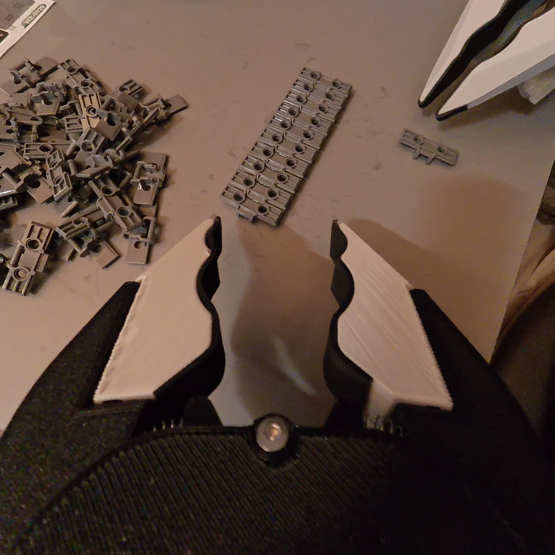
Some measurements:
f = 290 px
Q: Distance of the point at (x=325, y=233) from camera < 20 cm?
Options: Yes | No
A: Yes
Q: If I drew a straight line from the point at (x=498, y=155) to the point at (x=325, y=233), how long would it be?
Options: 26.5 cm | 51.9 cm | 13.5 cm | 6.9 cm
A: 13.5 cm
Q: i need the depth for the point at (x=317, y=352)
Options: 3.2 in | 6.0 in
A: 6.0 in
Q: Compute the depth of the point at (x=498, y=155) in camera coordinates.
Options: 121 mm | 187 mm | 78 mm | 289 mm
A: 187 mm
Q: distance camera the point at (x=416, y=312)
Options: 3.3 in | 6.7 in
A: 3.3 in
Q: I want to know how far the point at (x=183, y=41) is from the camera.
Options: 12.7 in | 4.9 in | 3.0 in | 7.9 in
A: 7.9 in
